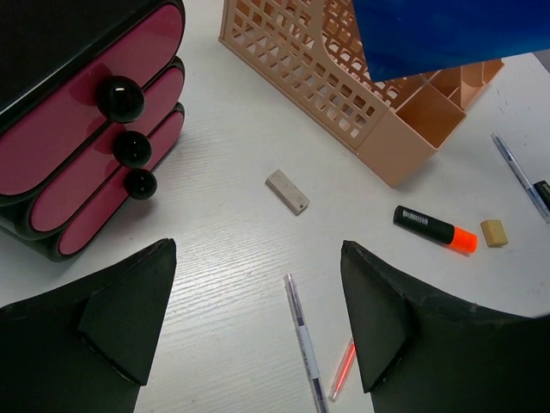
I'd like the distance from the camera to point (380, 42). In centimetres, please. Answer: 38.4 centimetres.
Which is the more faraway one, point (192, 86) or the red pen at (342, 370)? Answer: Point (192, 86).
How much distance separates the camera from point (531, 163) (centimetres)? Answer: 52.1 centimetres.
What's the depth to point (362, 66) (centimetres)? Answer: 46.0 centimetres.
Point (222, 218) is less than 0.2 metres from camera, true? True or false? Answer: False.
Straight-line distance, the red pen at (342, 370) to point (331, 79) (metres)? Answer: 0.321 metres.
